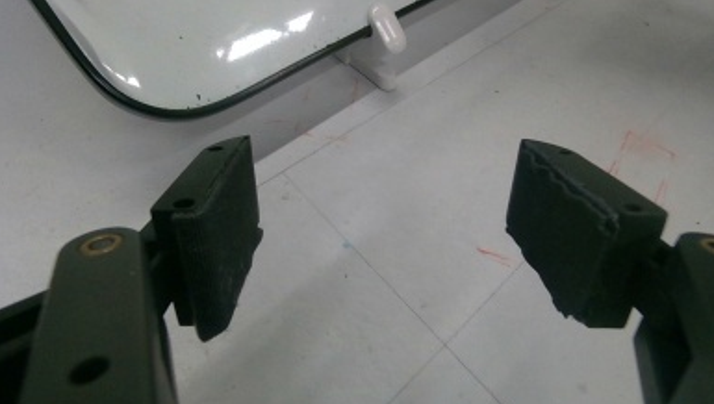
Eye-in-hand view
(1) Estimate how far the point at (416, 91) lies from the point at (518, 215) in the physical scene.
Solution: They're about 116 millimeters apart.
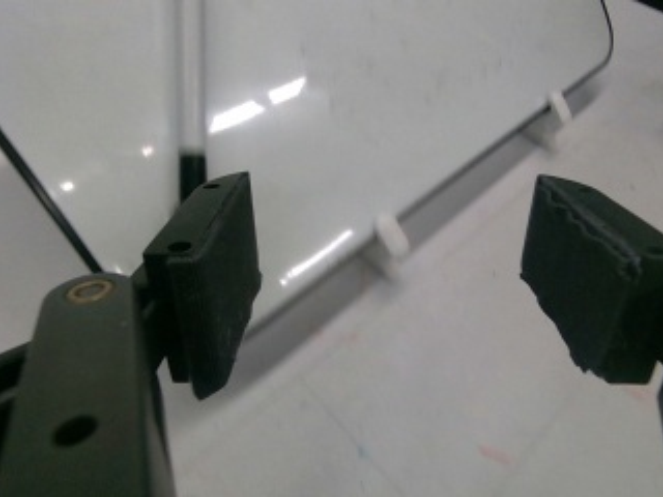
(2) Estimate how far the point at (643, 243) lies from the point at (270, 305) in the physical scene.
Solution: They're about 143 millimeters apart.
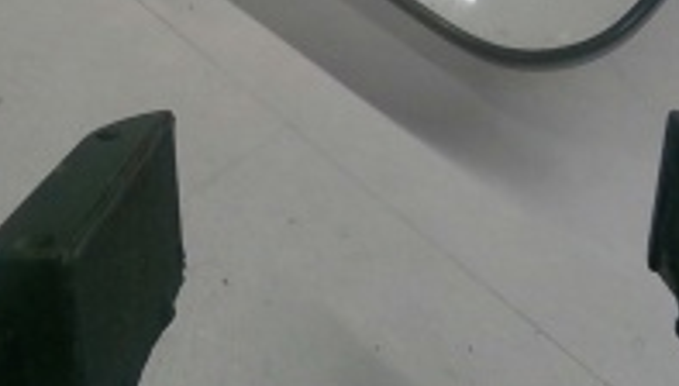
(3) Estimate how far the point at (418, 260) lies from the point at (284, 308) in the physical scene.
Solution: They're about 32 millimeters apart.
